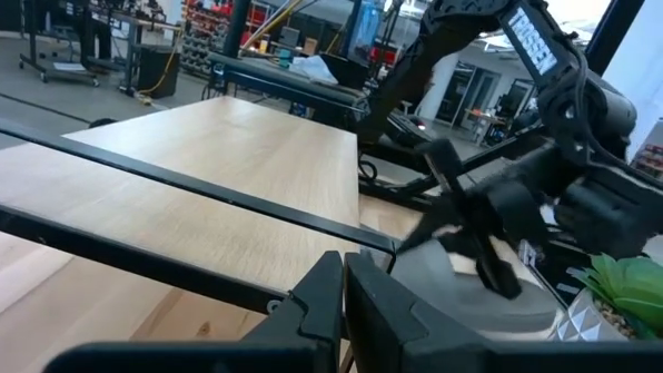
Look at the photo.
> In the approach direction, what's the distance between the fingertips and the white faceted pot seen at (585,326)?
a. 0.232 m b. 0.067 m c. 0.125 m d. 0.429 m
c
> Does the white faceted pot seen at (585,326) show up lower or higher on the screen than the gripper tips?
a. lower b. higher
a
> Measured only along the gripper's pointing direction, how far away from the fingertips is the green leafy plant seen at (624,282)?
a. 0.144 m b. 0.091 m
a
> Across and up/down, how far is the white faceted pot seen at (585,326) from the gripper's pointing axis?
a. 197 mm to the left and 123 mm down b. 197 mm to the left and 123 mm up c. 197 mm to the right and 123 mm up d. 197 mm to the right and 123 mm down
d
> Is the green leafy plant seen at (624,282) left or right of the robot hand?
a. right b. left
a
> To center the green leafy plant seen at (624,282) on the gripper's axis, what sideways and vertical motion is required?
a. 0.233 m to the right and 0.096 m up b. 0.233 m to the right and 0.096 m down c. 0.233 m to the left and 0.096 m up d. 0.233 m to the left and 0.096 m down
b
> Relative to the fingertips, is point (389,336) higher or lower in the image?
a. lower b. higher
a
